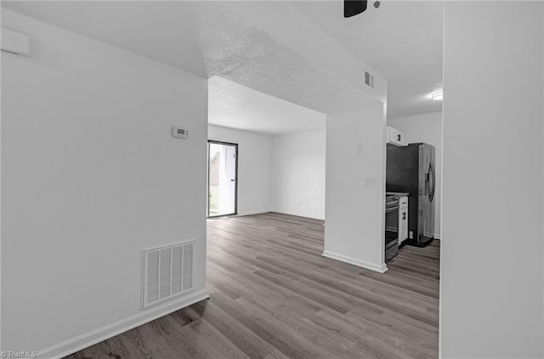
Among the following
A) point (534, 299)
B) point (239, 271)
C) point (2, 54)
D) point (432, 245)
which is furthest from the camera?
point (432, 245)

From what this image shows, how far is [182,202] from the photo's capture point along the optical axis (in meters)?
2.16

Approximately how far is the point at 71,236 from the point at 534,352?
225 centimetres

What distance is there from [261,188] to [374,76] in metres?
5.32

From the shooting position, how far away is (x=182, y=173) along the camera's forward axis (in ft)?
7.05

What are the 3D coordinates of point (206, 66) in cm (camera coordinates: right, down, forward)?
(-55, -95, 206)

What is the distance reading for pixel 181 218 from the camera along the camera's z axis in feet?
7.08

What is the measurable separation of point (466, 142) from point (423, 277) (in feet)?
8.69

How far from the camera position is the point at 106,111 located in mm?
1727

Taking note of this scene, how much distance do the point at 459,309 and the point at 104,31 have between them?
7.65ft

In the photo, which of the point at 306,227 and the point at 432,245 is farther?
the point at 306,227

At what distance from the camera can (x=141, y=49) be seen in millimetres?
1805

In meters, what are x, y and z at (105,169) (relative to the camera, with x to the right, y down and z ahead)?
(-1.18, -0.07, 1.73)

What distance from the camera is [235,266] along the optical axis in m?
3.10

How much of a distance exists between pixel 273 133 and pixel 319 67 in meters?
5.60

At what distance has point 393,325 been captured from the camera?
1.92m

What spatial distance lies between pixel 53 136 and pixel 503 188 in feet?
7.31

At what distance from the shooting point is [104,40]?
168 centimetres

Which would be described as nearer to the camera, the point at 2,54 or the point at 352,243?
the point at 2,54

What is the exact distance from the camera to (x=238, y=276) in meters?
2.82

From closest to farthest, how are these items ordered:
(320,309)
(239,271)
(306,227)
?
(320,309)
(239,271)
(306,227)

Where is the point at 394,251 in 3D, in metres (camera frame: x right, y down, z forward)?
(1.80, 1.05, 3.57)

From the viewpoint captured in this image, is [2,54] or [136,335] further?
[136,335]
